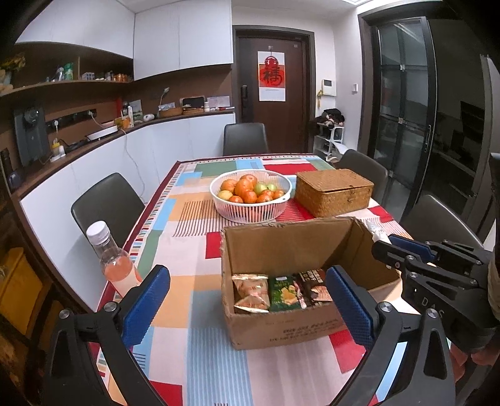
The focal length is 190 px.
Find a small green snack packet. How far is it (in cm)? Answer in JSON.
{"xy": [283, 291], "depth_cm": 32.4}
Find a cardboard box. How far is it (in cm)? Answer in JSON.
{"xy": [271, 248], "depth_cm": 31.8}
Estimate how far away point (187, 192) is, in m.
0.74
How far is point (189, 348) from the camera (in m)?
0.26
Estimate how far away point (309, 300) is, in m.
0.29
